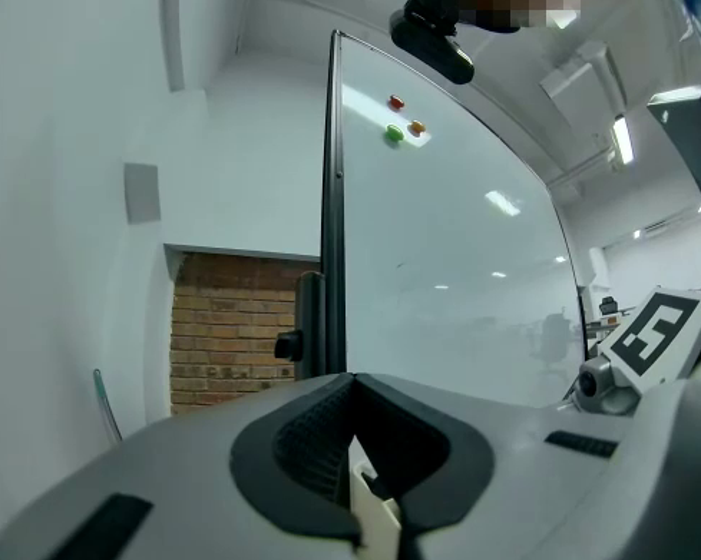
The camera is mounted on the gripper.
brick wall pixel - (237, 328)
